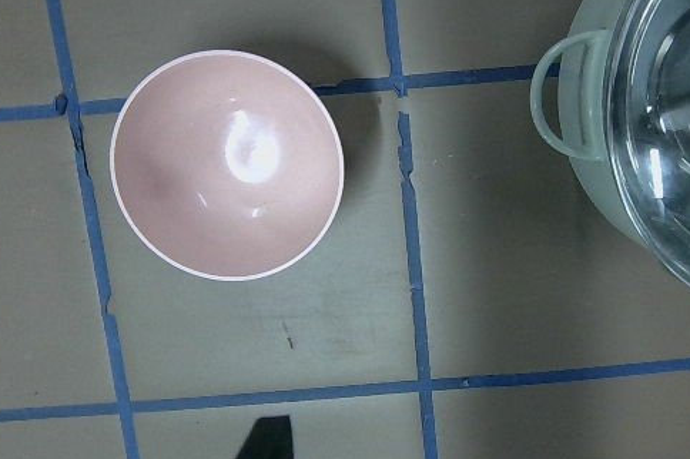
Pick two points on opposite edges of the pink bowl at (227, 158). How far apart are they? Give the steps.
Physical span ≈ 14.7 cm
Edges: (226, 52), (226, 280)
Span in pixels = 280 - 52 = 228 px
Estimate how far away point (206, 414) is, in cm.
52.6
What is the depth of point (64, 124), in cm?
48.4
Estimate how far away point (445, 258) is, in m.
0.50
